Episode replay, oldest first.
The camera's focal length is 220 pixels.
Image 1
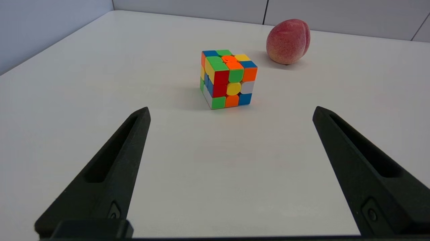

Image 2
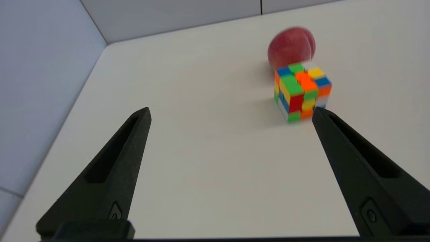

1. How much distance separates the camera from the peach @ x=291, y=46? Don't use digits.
thirty-two centimetres
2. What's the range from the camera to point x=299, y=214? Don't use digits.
twenty-four centimetres
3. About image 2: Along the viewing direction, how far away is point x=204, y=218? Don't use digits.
twenty-five centimetres
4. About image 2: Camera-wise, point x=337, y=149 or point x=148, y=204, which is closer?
point x=337, y=149
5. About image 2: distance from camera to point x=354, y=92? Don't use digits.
thirty-three centimetres
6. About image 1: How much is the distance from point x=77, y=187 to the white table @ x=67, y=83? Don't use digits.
thirty centimetres
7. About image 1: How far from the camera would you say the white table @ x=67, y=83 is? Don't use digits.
thirty centimetres
